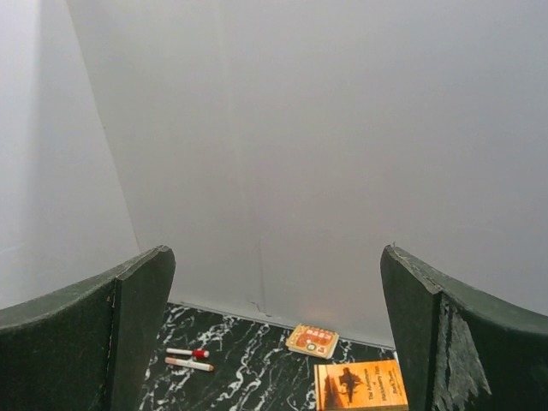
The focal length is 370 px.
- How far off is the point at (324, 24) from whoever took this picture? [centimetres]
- 66.6 cm, roughly.
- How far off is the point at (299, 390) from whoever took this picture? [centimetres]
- 76.3 cm, roughly.
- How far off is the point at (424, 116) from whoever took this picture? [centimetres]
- 64.9 cm, roughly.
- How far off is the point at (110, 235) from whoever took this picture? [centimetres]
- 102.2 cm, roughly.
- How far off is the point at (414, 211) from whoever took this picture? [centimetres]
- 72.0 cm, roughly.
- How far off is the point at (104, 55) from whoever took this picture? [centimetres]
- 90.2 cm, roughly.
